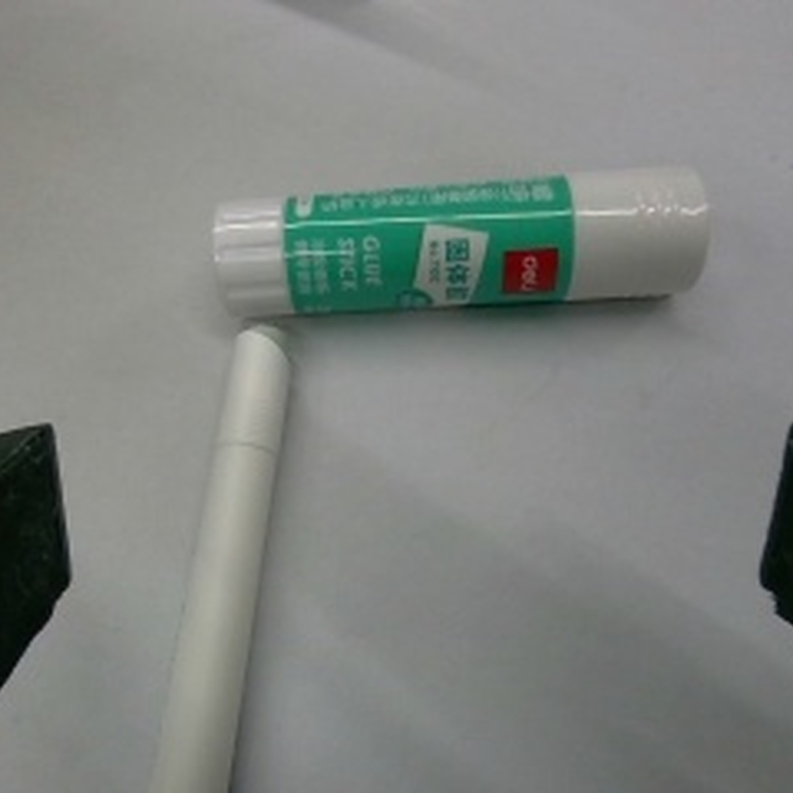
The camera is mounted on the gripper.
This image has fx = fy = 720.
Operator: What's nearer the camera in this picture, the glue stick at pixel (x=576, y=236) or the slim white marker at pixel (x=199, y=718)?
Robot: The slim white marker.
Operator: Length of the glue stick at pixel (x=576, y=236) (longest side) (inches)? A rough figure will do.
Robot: 4 inches.
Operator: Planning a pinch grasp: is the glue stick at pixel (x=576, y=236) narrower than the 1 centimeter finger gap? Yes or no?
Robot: No.
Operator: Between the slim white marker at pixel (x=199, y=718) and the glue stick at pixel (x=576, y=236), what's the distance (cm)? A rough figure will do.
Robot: 11 centimeters.
